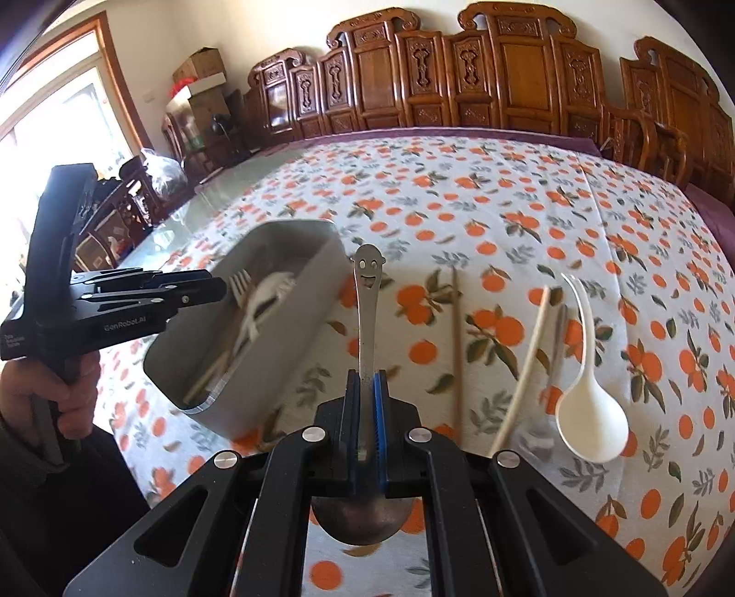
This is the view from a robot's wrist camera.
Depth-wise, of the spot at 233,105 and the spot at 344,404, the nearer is the spot at 344,404.
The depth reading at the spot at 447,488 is 55 millimeters.
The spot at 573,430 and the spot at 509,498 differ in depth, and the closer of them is the spot at 509,498.
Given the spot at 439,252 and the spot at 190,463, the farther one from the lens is the spot at 439,252.
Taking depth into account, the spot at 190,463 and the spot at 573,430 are 279 millimeters apart.
